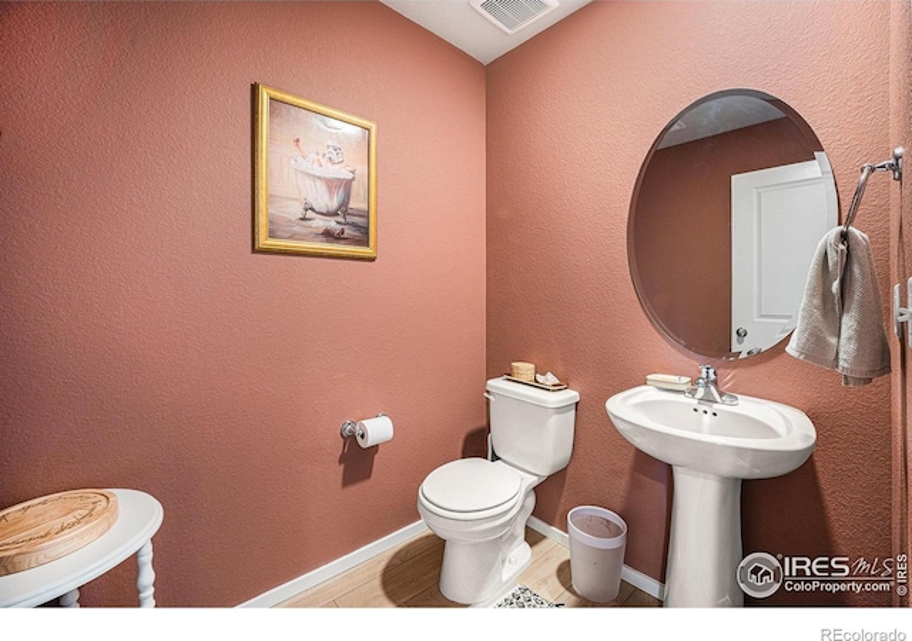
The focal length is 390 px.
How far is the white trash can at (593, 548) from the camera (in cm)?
151.2
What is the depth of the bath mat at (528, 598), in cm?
152.1
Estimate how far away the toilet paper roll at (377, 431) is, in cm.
165.5
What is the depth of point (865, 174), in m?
0.95
